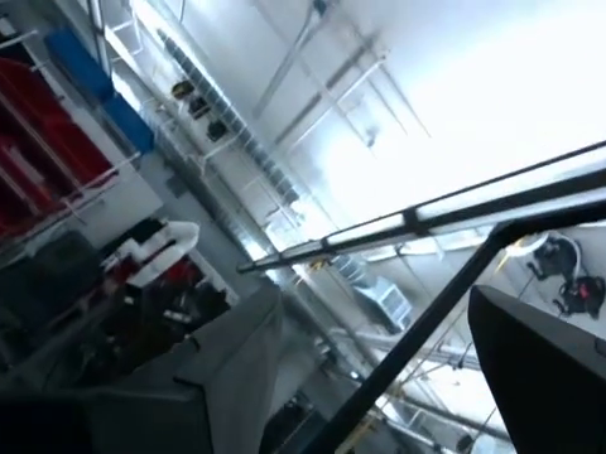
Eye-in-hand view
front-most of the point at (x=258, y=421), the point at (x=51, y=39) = the point at (x=258, y=421)
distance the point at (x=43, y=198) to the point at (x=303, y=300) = 2.91 m
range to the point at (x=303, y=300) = 4.90 m
